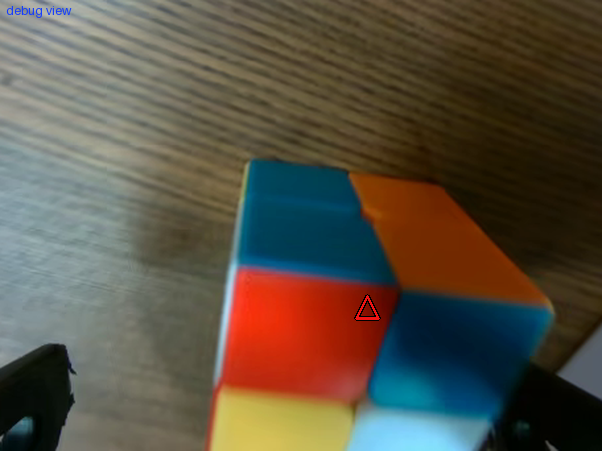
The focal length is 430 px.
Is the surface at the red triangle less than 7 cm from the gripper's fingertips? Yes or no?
Yes.
